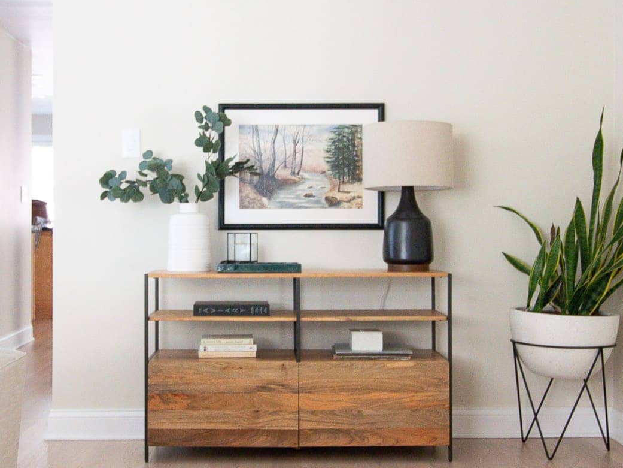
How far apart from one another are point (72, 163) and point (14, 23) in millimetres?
2700

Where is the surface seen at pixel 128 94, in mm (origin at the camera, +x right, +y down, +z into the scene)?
(-846, -642, 3567)

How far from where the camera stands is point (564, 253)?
3341mm

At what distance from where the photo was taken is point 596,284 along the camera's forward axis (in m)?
3.31

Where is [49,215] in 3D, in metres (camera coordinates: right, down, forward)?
(-3.63, -0.26, 10.64)

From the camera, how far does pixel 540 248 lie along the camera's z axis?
11.4 ft

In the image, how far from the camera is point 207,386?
320 centimetres

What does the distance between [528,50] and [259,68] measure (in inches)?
48.6

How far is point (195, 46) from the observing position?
141 inches

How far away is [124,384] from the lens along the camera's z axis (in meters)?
3.59

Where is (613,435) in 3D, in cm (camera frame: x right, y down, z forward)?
(136, 91, 364)

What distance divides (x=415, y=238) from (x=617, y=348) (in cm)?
109

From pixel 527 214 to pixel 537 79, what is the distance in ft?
2.03

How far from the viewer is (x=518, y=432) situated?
3668 millimetres

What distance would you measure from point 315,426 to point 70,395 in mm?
1178

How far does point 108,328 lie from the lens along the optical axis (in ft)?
11.8

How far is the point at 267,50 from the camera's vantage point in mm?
3608

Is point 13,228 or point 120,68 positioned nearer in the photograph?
point 120,68

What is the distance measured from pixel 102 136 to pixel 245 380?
51.2 inches

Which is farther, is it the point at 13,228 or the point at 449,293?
the point at 13,228
